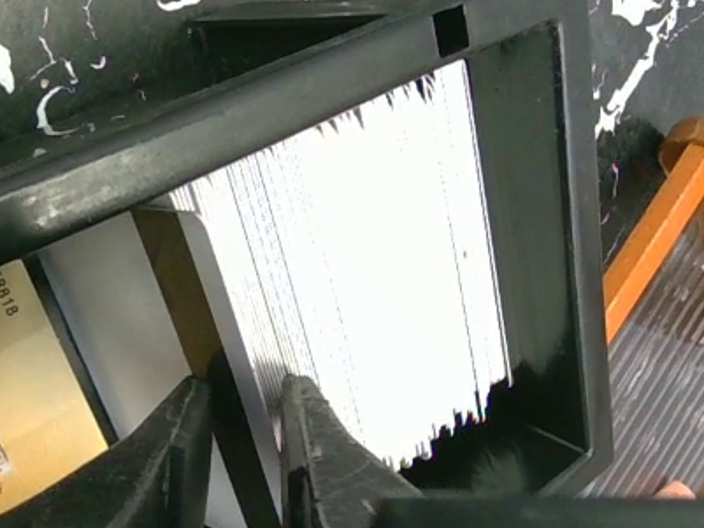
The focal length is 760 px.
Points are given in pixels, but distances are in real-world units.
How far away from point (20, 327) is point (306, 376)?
0.064 m

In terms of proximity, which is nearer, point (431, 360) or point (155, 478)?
point (155, 478)

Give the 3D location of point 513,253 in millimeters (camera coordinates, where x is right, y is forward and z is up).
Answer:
(36, 175, 2)

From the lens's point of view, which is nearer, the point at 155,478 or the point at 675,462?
the point at 155,478

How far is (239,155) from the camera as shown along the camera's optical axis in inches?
4.25

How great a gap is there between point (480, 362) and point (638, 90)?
16.0 centimetres

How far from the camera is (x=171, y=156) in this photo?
0.330 ft

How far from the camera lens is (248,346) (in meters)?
0.136

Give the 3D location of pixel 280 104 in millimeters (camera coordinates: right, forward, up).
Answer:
(-11, 110, 23)

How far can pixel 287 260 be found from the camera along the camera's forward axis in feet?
0.457

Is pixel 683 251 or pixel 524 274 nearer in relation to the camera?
pixel 524 274

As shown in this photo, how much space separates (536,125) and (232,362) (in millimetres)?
78

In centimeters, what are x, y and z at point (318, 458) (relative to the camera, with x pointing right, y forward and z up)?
(-0.4, 9.6, -2.5)

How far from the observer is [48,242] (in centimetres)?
9.2

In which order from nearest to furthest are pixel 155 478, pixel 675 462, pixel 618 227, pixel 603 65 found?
pixel 155 478 < pixel 603 65 < pixel 618 227 < pixel 675 462

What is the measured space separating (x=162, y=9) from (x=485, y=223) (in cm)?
8.8

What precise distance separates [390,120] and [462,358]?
61mm

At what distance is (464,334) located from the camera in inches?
6.97

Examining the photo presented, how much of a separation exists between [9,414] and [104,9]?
0.092 m

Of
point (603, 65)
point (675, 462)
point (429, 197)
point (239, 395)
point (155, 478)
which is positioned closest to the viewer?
point (155, 478)

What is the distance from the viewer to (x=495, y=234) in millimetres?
175

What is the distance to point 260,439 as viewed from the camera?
141 millimetres

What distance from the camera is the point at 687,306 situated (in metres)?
0.331
